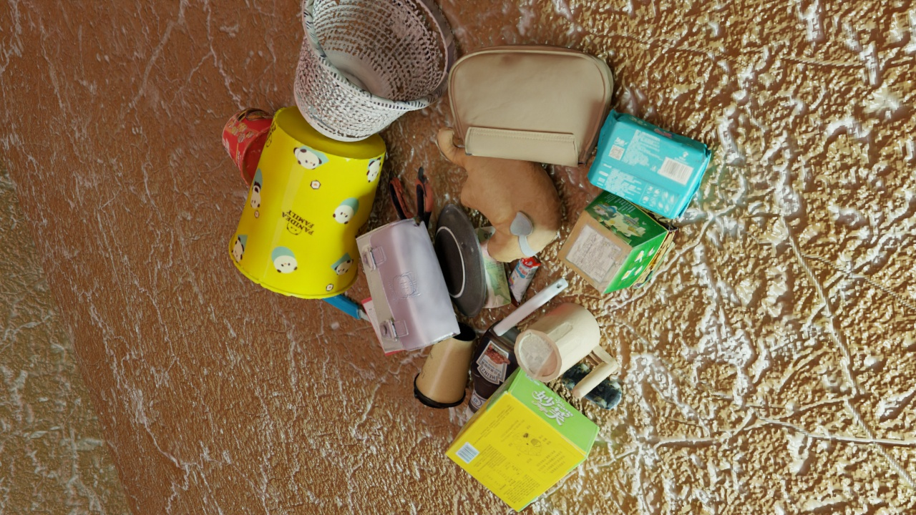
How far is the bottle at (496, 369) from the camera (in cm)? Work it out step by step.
Edges: (517, 327), (469, 416)
Actual span ~ 16.5 cm
Span in pixels = sqrt((517 - 469)**2 + (416 - 327)**2) = 101 px
Focal length ~ 660 px
Depth = focal length * actual span / span in pixels = 660 * 16.5 / 101 = 107.8 cm
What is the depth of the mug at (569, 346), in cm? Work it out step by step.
Edges: (538, 319), (595, 387)
Actual span ~ 12.5 cm
Span in pixels = sqrt((595 - 538)**2 + (387 - 319)**2) = 89 px
Depth = focal length * actual span / span in pixels = 660 * 12.5 / 89 = 92.7 cm
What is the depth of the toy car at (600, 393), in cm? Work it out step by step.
Edges: (566, 370), (621, 400)
Actual span ~ 9.1 cm
Span in pixels = sqrt((621 - 566)**2 + (400 - 370)**2) = 63 px
Depth = focal length * actual span / span in pixels = 660 * 9.1 / 63 = 95.3 cm
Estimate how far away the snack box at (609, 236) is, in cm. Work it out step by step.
Edges: (640, 208), (589, 283)
Actual span ~ 11.6 cm
Span in pixels = sqrt((640 - 589)**2 + (283 - 208)**2) = 91 px
Depth = focal length * actual span / span in pixels = 660 * 11.6 / 91 = 84.1 cm
